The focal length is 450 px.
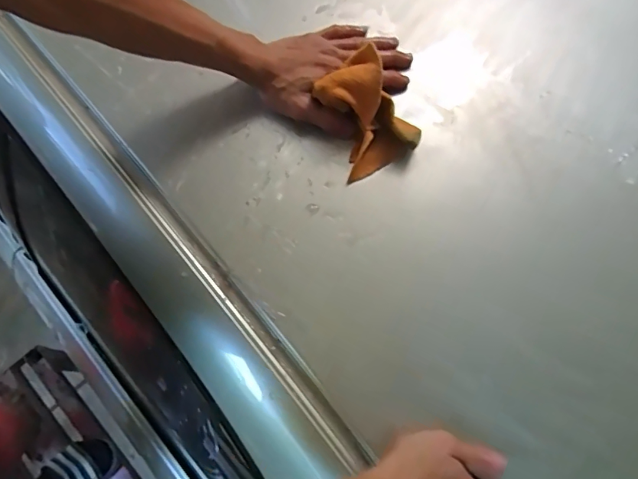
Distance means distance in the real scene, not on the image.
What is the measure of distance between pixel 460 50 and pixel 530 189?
0.617 feet

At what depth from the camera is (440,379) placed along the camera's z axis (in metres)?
0.429

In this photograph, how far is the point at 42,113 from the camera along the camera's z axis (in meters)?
0.550

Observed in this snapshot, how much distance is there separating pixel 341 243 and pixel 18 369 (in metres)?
1.099

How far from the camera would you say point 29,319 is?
193.1 centimetres

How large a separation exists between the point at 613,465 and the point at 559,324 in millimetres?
133

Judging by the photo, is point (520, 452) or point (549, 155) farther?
point (549, 155)

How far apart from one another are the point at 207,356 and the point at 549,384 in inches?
13.23

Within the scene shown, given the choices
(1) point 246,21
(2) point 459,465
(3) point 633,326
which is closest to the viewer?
(2) point 459,465

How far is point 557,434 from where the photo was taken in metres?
0.414

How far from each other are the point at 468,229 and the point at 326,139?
0.175 metres

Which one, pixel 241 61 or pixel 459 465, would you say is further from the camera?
pixel 241 61

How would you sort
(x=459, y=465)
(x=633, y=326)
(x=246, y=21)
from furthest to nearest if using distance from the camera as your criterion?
1. (x=246, y=21)
2. (x=633, y=326)
3. (x=459, y=465)

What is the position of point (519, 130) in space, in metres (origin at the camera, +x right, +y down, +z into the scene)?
(0.219, -0.118, 0.483)

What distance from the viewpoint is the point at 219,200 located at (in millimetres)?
461

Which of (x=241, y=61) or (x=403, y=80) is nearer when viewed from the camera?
(x=241, y=61)

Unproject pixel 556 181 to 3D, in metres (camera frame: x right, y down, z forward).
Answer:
(0.248, -0.060, 0.461)

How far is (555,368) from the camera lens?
1.388 ft

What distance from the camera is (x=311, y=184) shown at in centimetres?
47.1

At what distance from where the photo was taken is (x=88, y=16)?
0.347 meters

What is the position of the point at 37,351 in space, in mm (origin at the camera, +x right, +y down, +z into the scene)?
(-714, 284, 1158)

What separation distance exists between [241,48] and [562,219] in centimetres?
36.4

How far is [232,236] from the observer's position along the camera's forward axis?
45.5 centimetres
